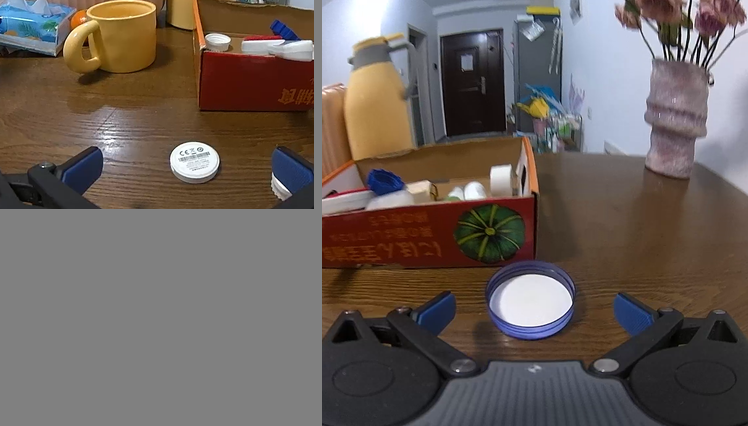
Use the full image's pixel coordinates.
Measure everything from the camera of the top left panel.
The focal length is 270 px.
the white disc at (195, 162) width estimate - 4 centimetres.
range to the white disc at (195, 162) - 21 centimetres.
